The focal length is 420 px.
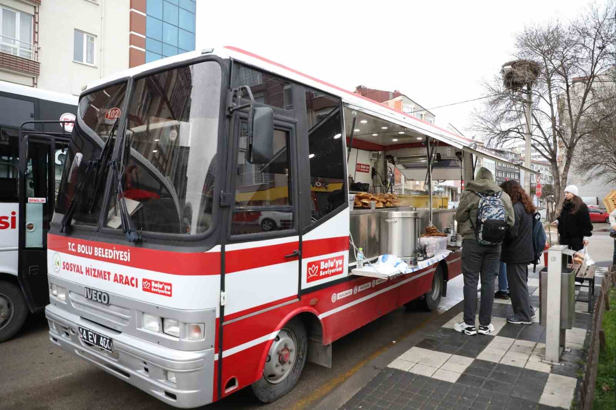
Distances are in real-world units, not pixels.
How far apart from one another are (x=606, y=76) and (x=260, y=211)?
8.09ft

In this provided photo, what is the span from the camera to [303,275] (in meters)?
3.81

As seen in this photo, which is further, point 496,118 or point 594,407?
point 496,118

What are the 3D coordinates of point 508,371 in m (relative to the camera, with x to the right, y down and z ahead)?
(2.09, 1.74, 4.40)

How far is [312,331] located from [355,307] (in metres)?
0.73

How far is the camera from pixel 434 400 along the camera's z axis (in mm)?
3766

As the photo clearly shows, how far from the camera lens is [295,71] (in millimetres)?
3945

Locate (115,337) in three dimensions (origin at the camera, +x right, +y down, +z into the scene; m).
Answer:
(-1.47, 1.01, 3.21)

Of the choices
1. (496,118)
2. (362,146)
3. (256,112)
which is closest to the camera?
(256,112)

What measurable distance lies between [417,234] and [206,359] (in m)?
3.50

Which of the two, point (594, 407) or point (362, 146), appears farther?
point (362, 146)

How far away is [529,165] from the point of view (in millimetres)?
16062

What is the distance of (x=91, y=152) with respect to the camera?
372 centimetres

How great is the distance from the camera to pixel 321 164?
4.14 m

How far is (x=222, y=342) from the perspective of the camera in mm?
3041

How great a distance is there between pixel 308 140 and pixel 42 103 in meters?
4.34

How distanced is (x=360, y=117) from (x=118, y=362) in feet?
13.3

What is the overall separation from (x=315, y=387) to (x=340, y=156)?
2.35 meters

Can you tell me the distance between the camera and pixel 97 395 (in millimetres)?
3928

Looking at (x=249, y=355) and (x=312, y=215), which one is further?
(x=312, y=215)

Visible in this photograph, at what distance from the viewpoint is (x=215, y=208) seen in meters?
3.00

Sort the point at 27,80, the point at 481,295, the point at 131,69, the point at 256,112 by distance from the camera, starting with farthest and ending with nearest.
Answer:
the point at 27,80 → the point at 481,295 → the point at 131,69 → the point at 256,112

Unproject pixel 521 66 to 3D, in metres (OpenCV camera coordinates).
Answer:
(8.10, -5.25, 15.98)
